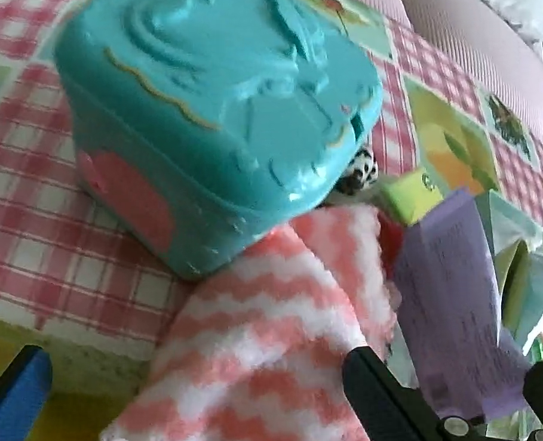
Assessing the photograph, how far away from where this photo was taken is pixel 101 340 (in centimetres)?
12.0

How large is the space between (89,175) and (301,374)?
0.313 ft

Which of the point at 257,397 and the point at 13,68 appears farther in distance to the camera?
the point at 13,68

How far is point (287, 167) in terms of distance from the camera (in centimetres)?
7.4

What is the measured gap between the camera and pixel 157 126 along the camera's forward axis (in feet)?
0.23

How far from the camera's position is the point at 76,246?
0.424ft

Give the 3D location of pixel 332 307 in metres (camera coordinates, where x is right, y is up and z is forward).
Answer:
(0.020, -0.027, 0.115)

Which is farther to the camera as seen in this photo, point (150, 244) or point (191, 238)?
point (150, 244)

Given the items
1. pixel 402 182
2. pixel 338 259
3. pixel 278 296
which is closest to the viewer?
pixel 278 296

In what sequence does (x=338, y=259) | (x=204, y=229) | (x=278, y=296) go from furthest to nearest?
(x=338, y=259)
(x=278, y=296)
(x=204, y=229)

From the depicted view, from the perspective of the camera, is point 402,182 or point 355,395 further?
point 402,182

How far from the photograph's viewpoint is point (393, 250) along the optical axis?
5.99 inches

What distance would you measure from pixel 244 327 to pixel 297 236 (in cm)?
4.4

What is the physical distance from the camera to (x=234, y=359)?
4.03 inches

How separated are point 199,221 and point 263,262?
1.59 inches

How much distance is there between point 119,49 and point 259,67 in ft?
0.11

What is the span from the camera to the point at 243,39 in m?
0.08

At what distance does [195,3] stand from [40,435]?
14.9 centimetres

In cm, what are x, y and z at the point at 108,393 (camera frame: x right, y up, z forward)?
(-5.7, -6.4, 11.3)

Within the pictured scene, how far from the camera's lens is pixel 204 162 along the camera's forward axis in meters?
0.07

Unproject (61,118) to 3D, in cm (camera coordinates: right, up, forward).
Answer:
(-9.6, 5.0, 14.7)

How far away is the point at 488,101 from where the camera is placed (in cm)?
35.3
